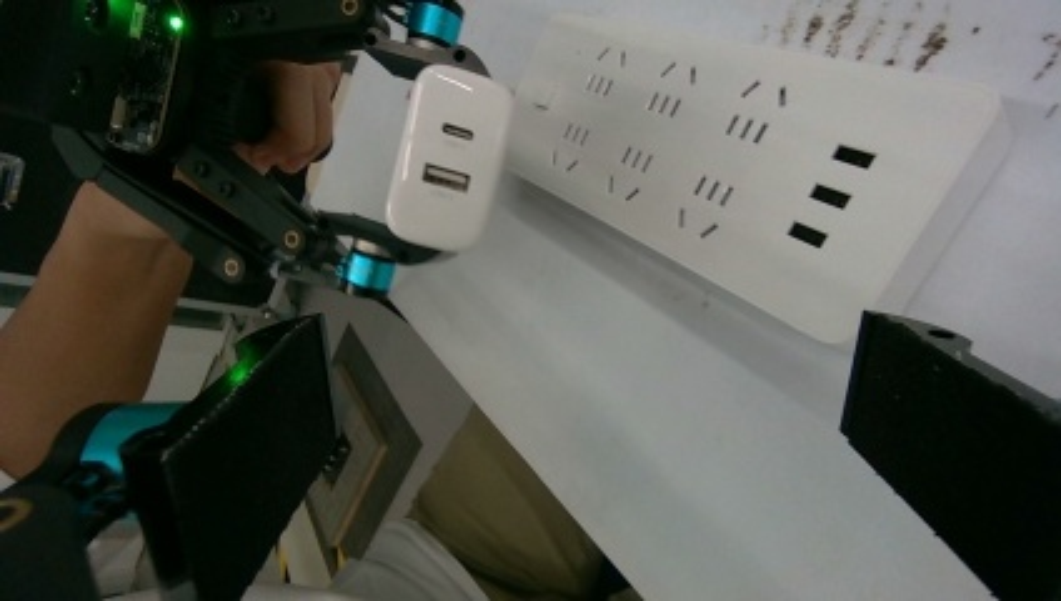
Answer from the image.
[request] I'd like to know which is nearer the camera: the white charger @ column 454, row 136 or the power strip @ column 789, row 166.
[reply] The white charger.
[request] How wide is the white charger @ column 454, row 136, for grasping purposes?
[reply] Approximately 2.7 cm.
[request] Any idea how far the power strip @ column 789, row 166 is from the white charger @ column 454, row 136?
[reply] Approximately 11.9 cm.
